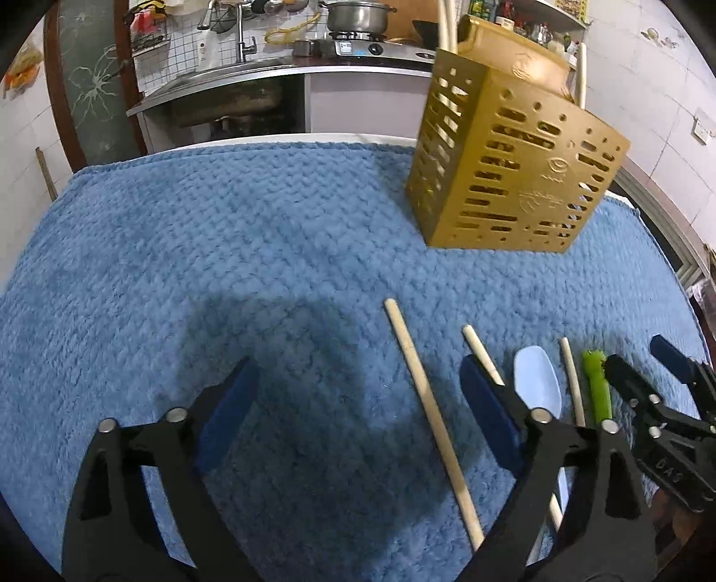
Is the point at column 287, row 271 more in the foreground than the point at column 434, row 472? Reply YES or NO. NO
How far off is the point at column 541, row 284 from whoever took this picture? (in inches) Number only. 7.1
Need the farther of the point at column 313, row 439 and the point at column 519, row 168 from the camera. point at column 519, row 168
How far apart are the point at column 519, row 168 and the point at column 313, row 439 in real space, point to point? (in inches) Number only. 7.4
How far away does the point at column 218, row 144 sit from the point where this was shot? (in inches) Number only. 11.3
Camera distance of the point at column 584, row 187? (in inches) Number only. 5.8
